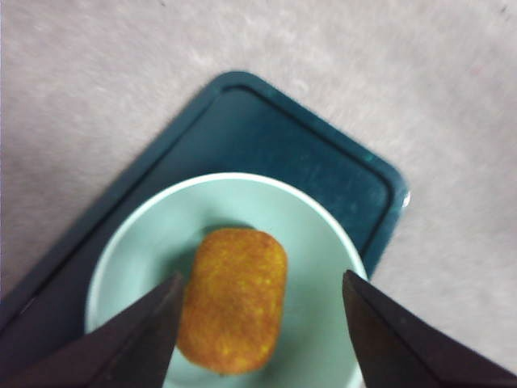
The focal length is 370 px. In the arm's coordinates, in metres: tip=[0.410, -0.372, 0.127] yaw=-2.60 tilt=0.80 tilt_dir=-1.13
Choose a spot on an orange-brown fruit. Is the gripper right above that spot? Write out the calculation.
Orange-brown fruit: pixel (233, 299)
Spot straight below the gripper: (255, 305)
Offset right in the picture ≈ -0.011 m
Offset up in the picture ≈ 0.002 m
Picture right, in the arm's axes = (cos(yaw), sin(yaw)) = (cos(-2.60), sin(-2.60)) = (-0.857, -0.516)
Picture up, in the arm's axes = (-sin(yaw), cos(yaw)) = (0.516, -0.857)
Move = offset right · picture right + offset up · picture up = -0.011 · (-0.857, -0.516) + 0.002 · (0.516, -0.857) = (0.010, 0.004) m
Target = tip + move = (0.410, -0.372) + (0.010, 0.004) = (0.420, -0.368) m
Distance to move = √(0.010² + 0.004²) = 0.011 m
Lined up (within 0.02 m)? 0.011 < 0.02, so yes
